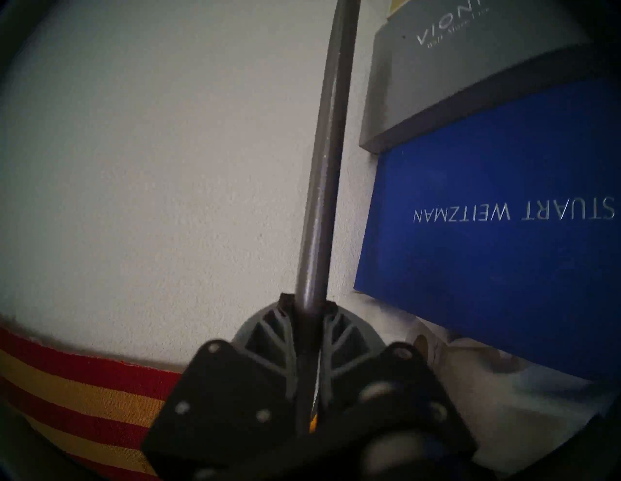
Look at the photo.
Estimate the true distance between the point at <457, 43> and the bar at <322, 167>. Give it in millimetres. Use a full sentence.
In the real scene, the point at <457, 43> and the bar at <322, 167> are separated by 166 mm, point to point.
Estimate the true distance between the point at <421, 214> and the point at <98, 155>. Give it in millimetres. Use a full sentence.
In the real scene, the point at <421, 214> and the point at <98, 155> are separated by 317 mm, point to point.
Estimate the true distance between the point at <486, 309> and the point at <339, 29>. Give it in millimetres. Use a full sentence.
In the real scene, the point at <486, 309> and the point at <339, 29> are separated by 205 mm, point to point.
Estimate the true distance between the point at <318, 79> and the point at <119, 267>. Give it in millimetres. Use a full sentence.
In the real scene, the point at <318, 79> and the point at <119, 267> are separated by 326 mm, point to point.
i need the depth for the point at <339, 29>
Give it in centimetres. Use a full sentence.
The point at <339, 29> appears at a camera distance of 13.6 cm.
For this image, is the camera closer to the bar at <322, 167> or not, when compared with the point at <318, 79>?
Yes
